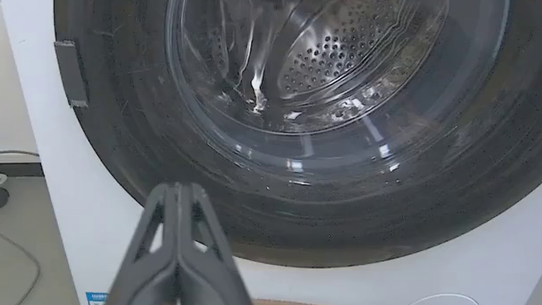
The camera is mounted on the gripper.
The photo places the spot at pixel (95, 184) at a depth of 46 centimeters.
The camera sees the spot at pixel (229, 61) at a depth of 46 centimeters.
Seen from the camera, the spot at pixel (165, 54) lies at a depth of 41 centimeters.
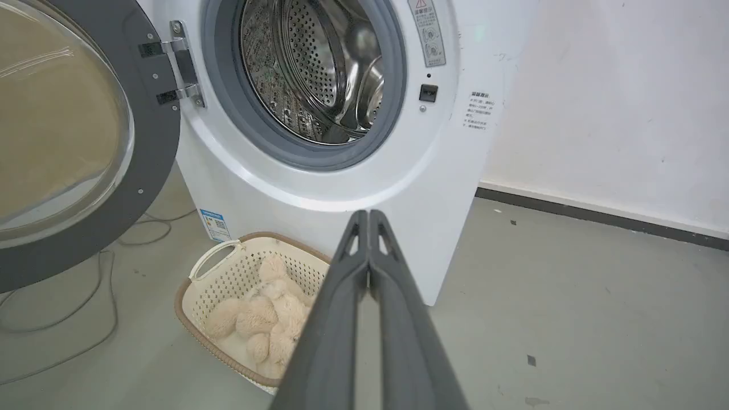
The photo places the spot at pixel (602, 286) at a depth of 71 centimeters.
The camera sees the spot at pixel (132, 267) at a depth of 72 centimeters.
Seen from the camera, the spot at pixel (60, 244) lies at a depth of 38 centimeters.
